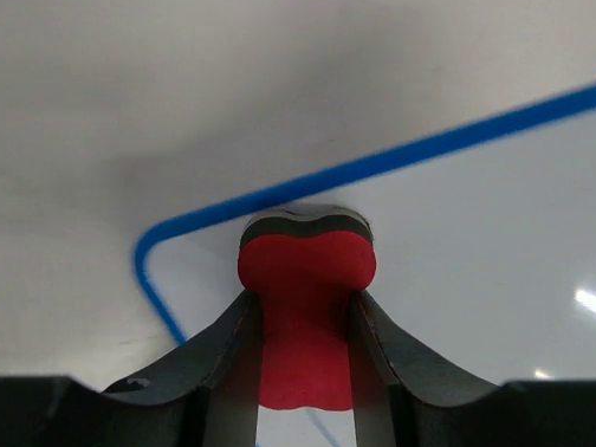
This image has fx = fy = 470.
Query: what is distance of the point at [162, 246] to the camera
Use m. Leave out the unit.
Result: 0.193
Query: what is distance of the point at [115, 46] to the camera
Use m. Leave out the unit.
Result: 0.172
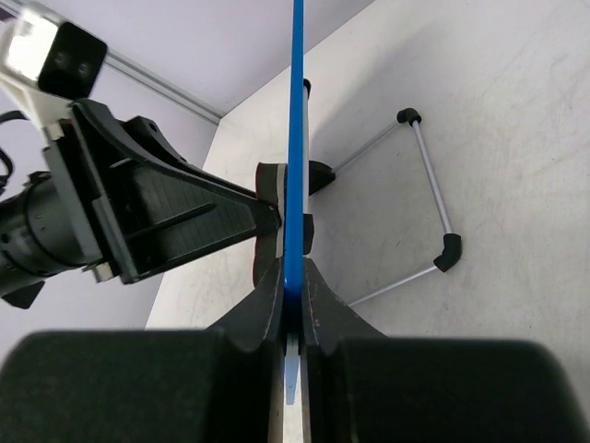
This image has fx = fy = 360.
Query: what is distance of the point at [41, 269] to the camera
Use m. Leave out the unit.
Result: 0.224
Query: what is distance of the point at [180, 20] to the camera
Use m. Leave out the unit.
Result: 0.600
